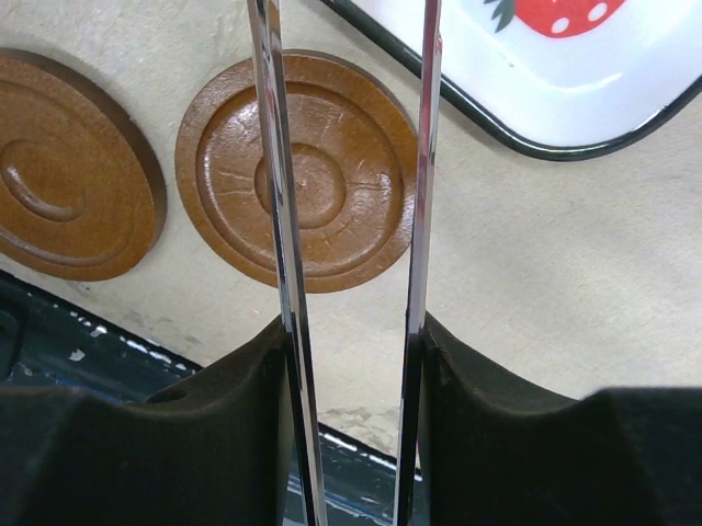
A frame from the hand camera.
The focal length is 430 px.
- camera-to-spot at 3,219 distance: 21.0 centimeters.
- the spot at 675,269 minus the spot at 74,92 depth: 3.2 centimeters.
- depth of the spot at 313,217: 19.9 centimeters.
- the spot at 663,86 distance to camera: 14.9 centimeters.
- distance between the spot at 66,162 and the spot at 74,92: 3.6 centimeters.
- 3D distance between the spot at 313,217 and the spot at 663,86: 14.3 centimeters.
